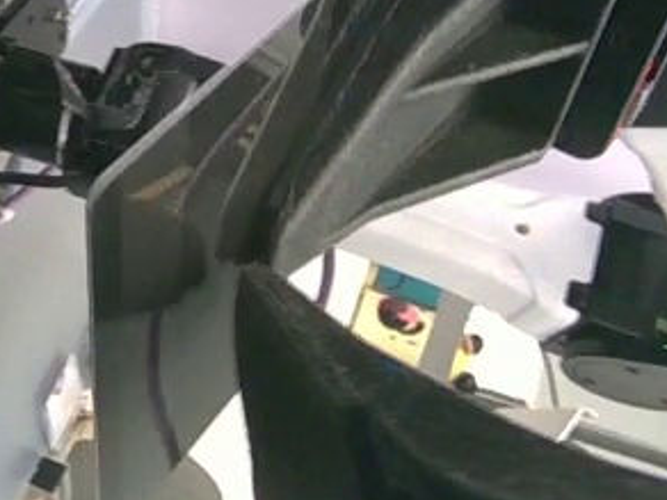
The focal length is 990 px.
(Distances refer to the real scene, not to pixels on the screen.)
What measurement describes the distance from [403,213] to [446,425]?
1.409 feet

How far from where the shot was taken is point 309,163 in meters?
0.152

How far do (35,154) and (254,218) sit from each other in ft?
1.351

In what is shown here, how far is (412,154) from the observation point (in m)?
0.185

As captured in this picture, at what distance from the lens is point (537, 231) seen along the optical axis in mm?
521

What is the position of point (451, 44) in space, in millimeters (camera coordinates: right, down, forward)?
(19, -35, 174)

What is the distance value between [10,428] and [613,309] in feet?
1.636

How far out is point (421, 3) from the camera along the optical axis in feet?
0.516

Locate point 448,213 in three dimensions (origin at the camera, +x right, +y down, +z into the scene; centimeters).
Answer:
(5.4, -1.9, 51.9)

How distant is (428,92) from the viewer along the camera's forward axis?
0.170 m

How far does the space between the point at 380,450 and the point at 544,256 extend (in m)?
0.447

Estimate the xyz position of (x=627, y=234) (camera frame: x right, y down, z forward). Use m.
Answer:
(0.136, -0.010, 0.522)

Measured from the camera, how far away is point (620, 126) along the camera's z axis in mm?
208

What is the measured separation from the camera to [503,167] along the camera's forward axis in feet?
0.651

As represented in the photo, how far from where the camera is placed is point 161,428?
0.482ft

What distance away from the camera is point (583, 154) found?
0.210 metres
